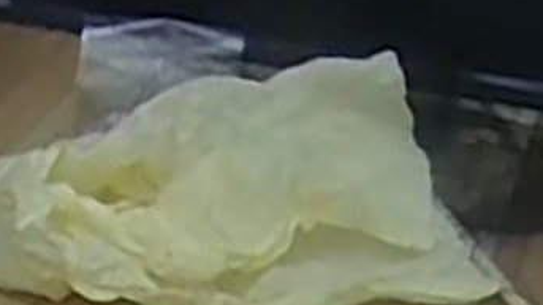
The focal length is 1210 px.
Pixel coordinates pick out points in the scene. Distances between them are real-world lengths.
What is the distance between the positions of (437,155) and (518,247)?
74 mm

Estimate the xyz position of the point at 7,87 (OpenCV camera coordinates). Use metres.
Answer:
(-0.141, -0.035, 0.643)

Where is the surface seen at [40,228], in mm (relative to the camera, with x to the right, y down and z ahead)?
(-82, 27, 424)

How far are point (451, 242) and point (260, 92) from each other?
0.103 meters

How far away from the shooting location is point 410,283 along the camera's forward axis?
0.474 meters

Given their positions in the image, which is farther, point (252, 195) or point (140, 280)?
point (252, 195)

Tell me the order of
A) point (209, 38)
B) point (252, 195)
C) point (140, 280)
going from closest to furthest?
point (140, 280)
point (252, 195)
point (209, 38)

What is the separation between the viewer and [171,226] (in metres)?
0.458

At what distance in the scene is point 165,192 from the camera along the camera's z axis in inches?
18.99

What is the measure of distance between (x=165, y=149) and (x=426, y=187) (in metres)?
0.114

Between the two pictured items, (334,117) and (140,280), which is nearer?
(140,280)

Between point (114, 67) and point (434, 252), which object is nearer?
point (434, 252)

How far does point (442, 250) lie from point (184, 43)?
0.621ft

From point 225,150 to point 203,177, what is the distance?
0.055 ft

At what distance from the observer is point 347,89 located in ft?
1.721

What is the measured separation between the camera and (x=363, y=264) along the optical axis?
1.594 feet

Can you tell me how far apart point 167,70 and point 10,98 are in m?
0.085

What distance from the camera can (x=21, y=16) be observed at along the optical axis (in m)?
0.741

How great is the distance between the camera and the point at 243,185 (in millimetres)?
481

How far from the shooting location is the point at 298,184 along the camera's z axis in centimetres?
48.2

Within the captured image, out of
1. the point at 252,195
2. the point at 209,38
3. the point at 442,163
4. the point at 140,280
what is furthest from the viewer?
the point at 209,38

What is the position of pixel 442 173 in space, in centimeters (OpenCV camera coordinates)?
(7.8, 0.9, 55.0)

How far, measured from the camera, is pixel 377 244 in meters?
0.485
